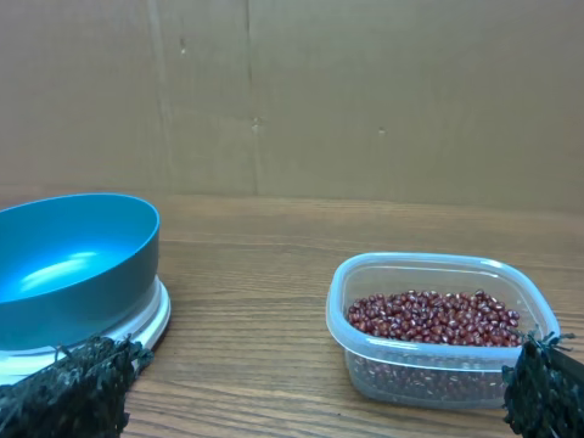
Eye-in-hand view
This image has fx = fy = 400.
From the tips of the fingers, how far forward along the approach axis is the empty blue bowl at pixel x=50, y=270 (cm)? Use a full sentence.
Along where the gripper points, the separation between its tips and the empty blue bowl at pixel x=50, y=270 is 24.0 cm.

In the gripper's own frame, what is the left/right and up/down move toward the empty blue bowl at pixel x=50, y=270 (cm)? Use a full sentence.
The sideways and vertical offset from the gripper's axis to the empty blue bowl at pixel x=50, y=270 is 26.1 cm left and 12.8 cm down.

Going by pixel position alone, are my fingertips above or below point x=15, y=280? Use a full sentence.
The fingertips appear below point x=15, y=280 in the photo.

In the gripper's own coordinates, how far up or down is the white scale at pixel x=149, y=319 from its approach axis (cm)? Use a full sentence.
In the tool frame, the vertical correction needed to align with the white scale at pixel x=149, y=319 is 14.8 cm down.

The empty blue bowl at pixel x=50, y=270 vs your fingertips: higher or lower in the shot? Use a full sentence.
The empty blue bowl at pixel x=50, y=270 is higher in the shot.

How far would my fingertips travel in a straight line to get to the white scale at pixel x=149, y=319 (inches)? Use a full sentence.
Measured from the fingertips, the white scale at pixel x=149, y=319 is 11.4 in away.

